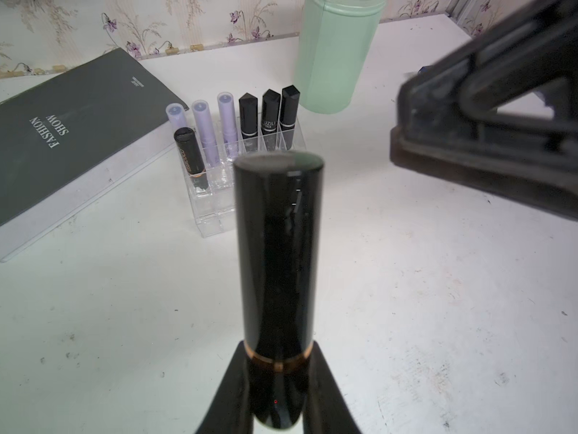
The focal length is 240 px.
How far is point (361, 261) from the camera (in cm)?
29.8
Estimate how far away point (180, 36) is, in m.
0.46
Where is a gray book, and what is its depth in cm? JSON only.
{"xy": [32, 151], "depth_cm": 28.1}
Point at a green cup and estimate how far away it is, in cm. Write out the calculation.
Pixel: (336, 57)
Edges: (298, 49), (365, 58)
Span in the image = √((365 − 298)² + (58 − 49)²) = 68 px
Real span ≈ 9.7 cm
Depth = focal length × real span / span in the image = 240 × 9.7 / 68 = 34.2 cm
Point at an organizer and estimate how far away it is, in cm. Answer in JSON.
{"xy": [213, 221], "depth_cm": 30.3}
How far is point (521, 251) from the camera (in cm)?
32.1
